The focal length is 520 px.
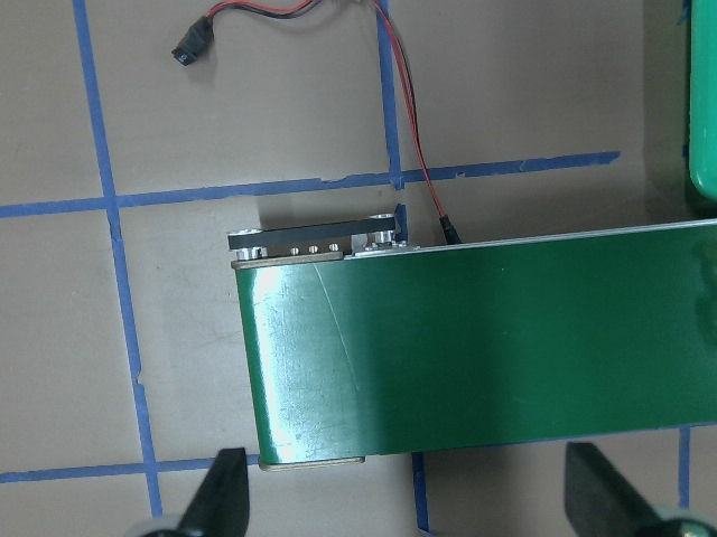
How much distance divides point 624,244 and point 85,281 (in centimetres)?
42.6

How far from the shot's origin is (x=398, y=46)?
0.41 m

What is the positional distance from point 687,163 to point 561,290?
0.564 feet

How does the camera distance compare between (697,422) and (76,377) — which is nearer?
(697,422)

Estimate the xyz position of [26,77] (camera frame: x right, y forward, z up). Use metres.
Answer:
(-0.270, 0.416, 0.156)

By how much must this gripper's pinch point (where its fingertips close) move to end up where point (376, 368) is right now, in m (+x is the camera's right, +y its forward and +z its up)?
(-0.001, 0.217, -0.014)

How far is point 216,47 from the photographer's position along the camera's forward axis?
41.3cm

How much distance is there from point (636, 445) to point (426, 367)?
232mm

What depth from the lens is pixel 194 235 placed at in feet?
1.43

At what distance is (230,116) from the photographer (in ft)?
1.38

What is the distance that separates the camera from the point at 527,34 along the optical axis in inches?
16.25

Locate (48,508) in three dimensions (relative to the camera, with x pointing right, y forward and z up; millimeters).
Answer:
(-285, 471, -217)

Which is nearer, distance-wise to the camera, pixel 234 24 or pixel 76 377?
pixel 234 24

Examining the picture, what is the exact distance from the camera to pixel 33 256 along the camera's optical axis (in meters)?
0.44

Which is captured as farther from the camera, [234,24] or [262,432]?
[234,24]

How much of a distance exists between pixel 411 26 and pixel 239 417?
1.179ft

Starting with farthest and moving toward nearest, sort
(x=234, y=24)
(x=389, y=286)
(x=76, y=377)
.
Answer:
(x=76, y=377) → (x=234, y=24) → (x=389, y=286)

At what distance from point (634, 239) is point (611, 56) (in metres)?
0.16

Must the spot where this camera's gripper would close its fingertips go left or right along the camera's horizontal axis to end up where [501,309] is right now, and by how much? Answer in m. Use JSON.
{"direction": "right", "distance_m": 0.087}

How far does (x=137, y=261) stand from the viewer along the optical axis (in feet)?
1.44

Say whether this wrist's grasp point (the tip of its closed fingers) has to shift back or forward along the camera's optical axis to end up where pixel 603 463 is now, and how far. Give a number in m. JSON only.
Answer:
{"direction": "back", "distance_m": 0.031}

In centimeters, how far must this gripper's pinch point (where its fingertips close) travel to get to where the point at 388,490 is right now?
33.9

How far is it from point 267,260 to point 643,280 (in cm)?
26.8

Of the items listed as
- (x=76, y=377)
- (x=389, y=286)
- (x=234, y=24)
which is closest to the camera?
(x=389, y=286)

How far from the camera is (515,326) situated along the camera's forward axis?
0.37 m

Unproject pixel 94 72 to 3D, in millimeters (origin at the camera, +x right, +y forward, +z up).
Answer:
(-214, 416, 160)

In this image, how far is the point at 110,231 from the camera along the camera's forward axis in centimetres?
43.4
